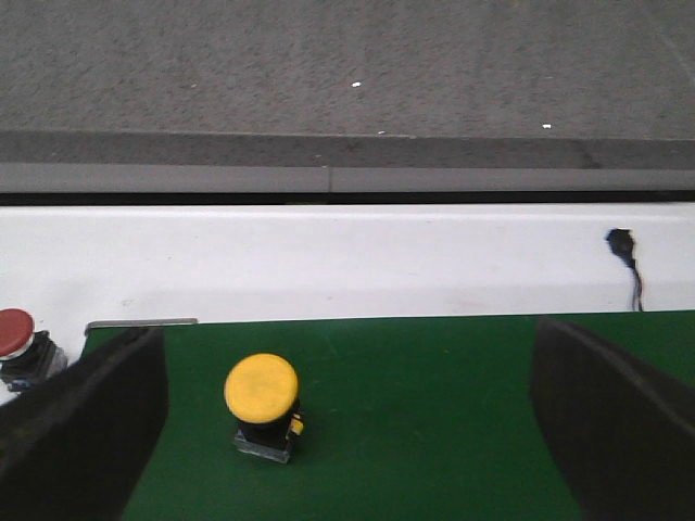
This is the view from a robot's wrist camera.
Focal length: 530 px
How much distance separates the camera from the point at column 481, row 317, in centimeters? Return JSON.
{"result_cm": 39.4}
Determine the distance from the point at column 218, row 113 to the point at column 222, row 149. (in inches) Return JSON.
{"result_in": 1.4}
